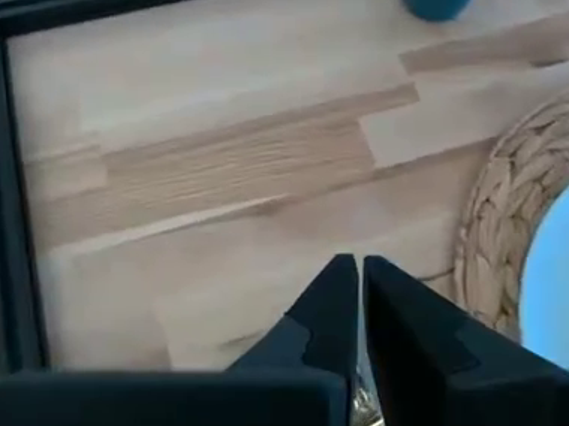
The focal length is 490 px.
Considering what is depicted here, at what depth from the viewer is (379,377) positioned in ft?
0.293

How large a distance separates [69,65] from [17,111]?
4.9 cm

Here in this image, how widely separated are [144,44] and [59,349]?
222 mm

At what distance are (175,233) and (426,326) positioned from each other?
0.852 ft

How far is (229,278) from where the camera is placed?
0.303 metres

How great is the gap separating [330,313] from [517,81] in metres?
0.346

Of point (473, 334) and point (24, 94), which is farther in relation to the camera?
point (24, 94)

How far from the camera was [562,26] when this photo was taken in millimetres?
372

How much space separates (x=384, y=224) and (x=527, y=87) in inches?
6.39

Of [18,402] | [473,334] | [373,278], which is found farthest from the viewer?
[373,278]

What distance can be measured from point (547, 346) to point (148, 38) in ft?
1.133

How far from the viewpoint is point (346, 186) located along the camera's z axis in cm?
32.5

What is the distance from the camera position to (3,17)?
0.358 m

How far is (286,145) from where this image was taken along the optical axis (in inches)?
13.25

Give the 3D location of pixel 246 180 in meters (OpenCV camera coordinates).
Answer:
(-0.025, -0.022, 0.327)

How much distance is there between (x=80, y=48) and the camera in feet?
1.206

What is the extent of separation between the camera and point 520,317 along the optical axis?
279mm

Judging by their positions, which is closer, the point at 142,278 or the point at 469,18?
the point at 142,278

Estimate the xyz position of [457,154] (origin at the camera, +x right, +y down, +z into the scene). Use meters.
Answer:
(0.122, -0.041, 0.332)

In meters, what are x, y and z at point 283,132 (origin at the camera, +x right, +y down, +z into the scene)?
(0.000, -0.057, 0.341)

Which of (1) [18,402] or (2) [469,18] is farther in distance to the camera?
(2) [469,18]

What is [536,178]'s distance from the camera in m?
0.314

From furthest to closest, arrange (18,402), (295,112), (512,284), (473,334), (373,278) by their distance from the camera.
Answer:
1. (295,112)
2. (512,284)
3. (373,278)
4. (473,334)
5. (18,402)
